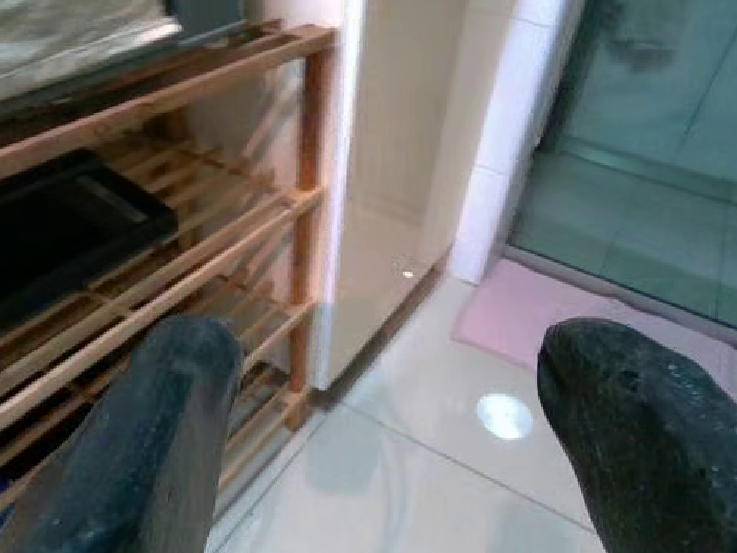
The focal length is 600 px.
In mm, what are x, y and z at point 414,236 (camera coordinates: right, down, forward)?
(80, -73, 1057)

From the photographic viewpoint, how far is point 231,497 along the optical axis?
874 mm

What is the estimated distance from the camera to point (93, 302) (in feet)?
1.801

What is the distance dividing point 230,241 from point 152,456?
628mm

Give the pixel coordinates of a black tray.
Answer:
(6, 252)

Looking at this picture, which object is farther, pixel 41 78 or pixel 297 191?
pixel 297 191

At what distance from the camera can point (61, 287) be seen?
0.511 metres

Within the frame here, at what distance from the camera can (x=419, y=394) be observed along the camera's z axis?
3.512 feet

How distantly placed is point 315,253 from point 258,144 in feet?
0.533

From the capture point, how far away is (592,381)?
0.084m

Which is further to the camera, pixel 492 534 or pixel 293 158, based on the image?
pixel 492 534

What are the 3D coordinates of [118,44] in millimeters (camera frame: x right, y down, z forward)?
(-176, -163, 411)

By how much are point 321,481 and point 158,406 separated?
2.958 ft

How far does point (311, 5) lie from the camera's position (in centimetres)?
63.6

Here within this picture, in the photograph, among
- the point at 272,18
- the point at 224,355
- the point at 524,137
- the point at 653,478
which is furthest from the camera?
the point at 524,137

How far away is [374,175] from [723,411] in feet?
2.484

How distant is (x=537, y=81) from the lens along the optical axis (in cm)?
110.2

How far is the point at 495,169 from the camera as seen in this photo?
121.1 cm
